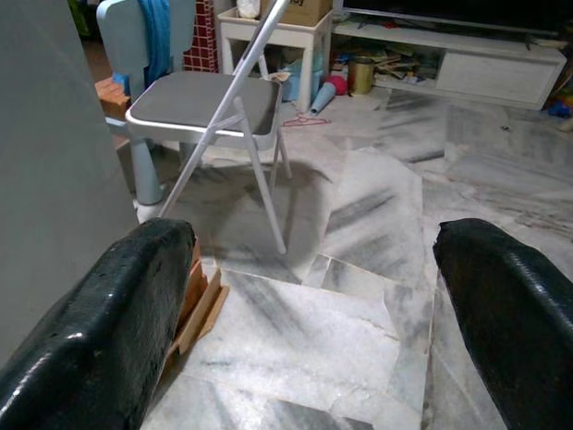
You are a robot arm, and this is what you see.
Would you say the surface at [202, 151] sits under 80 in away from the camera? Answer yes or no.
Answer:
Yes.
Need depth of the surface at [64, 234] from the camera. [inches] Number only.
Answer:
22.3
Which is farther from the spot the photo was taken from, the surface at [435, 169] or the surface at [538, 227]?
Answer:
surface at [435, 169]
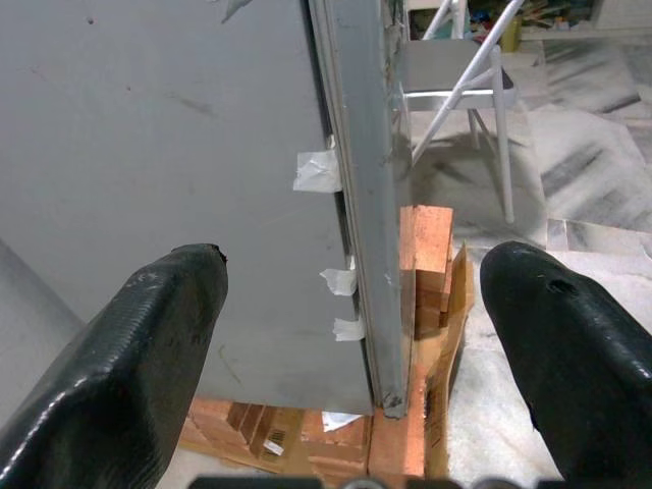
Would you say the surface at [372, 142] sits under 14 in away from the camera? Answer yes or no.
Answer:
Yes.
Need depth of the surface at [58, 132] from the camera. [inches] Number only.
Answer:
12.3
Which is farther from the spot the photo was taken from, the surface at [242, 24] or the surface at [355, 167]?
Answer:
surface at [355, 167]
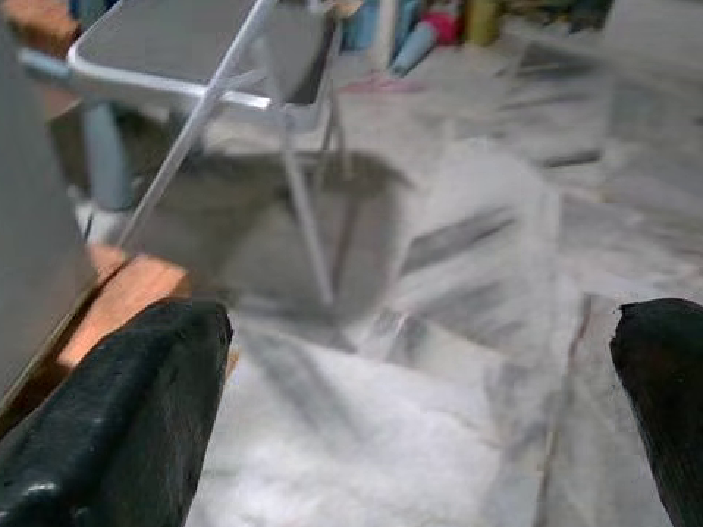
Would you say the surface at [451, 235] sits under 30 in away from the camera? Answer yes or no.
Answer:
No.
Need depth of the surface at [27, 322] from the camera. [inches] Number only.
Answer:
26.1
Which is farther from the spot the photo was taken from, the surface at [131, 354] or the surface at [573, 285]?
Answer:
surface at [573, 285]
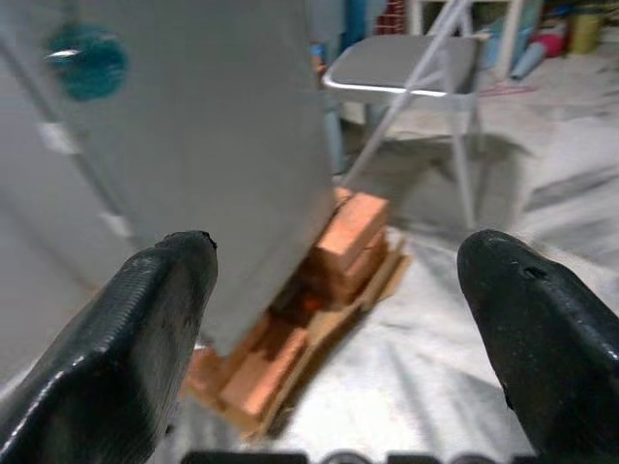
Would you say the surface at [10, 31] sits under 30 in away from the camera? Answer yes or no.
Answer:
Yes.
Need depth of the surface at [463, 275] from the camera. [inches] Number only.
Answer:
4.0
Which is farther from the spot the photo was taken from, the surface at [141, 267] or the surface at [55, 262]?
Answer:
surface at [55, 262]
